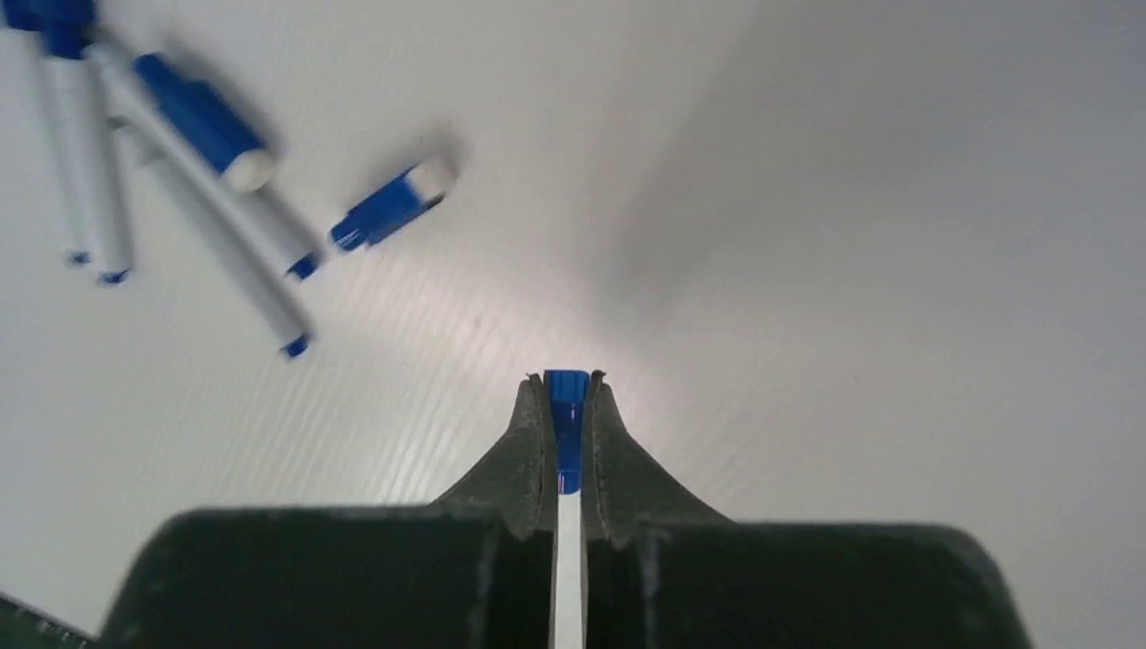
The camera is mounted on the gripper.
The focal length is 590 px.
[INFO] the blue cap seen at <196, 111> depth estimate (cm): 16
